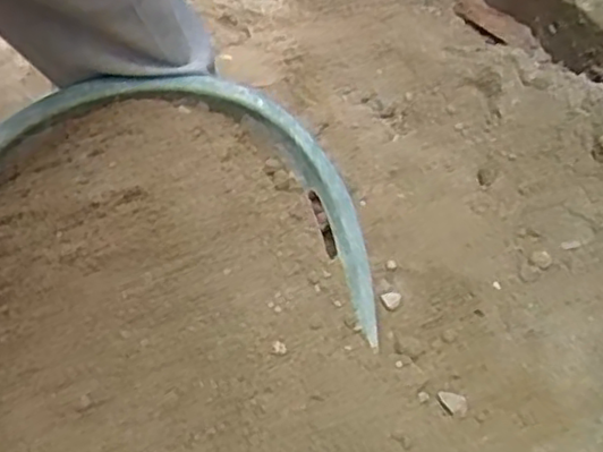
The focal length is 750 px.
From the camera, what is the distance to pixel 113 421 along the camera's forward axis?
0.694 m

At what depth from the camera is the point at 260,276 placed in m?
0.755

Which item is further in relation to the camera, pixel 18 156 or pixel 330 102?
pixel 330 102

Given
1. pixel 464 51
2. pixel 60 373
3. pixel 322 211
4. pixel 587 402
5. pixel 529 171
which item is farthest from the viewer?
pixel 464 51

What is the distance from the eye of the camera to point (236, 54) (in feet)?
3.496

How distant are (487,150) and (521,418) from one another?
1.249 ft

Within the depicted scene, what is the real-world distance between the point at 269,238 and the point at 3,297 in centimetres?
26.8

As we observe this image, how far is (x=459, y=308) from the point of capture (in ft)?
2.767

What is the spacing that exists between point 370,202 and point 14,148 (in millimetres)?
418

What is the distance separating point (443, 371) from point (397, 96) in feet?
1.384

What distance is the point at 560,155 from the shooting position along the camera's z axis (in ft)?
3.094

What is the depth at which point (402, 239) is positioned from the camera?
902mm

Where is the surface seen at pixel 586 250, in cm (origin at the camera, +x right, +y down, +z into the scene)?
(33.2, 2.9, 87.9)

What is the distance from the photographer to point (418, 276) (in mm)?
866

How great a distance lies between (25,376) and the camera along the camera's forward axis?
2.254 ft

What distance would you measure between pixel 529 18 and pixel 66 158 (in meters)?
0.644

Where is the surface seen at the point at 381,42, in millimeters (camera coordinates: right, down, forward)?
(117, -270, 1104)

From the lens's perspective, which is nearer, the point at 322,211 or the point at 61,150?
the point at 61,150

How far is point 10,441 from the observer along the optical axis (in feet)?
2.209

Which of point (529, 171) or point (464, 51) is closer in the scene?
point (529, 171)

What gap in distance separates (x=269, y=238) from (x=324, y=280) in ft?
0.243

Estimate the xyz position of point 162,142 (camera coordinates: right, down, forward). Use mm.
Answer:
(-143, -87, 770)

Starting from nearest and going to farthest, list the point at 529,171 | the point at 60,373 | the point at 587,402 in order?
the point at 60,373 < the point at 587,402 < the point at 529,171
